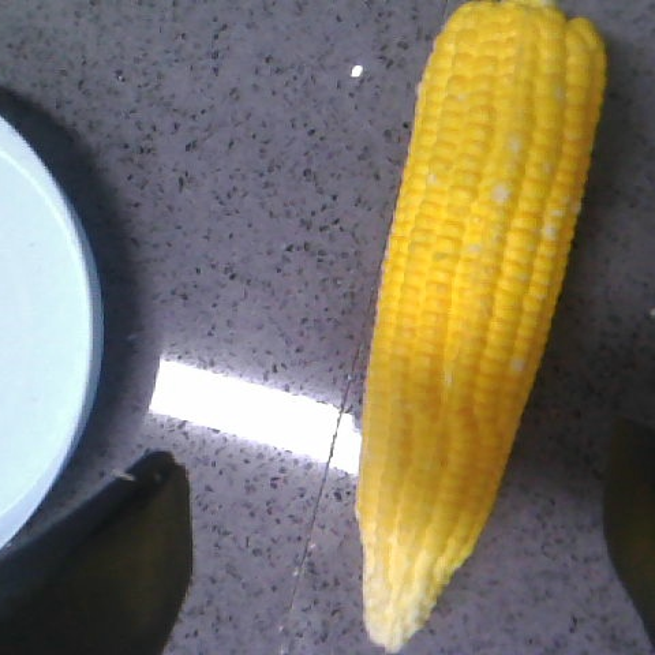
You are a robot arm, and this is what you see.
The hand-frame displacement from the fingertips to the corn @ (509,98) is 2.7 cm to the right, 6.1 cm up and 8.4 cm forward.
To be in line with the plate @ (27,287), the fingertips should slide 13.0 cm to the left.
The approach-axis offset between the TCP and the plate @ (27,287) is 12.6 cm.
